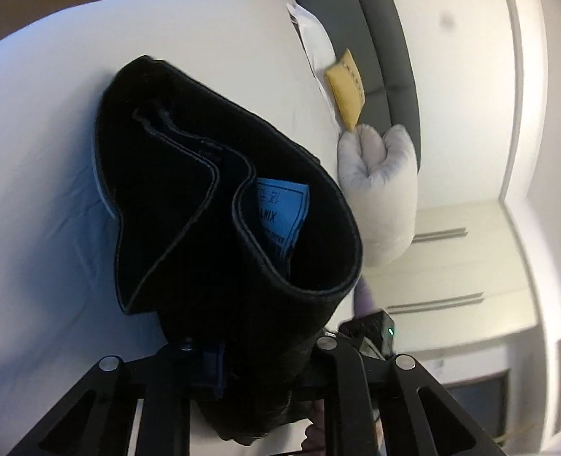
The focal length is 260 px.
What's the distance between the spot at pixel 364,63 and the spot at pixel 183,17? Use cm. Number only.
156.4

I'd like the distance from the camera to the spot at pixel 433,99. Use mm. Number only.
1553

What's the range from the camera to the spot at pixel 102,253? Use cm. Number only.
15.3

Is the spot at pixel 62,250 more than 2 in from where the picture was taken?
Yes.

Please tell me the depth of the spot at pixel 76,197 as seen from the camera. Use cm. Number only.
13.7

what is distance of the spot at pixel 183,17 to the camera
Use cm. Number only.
25.3

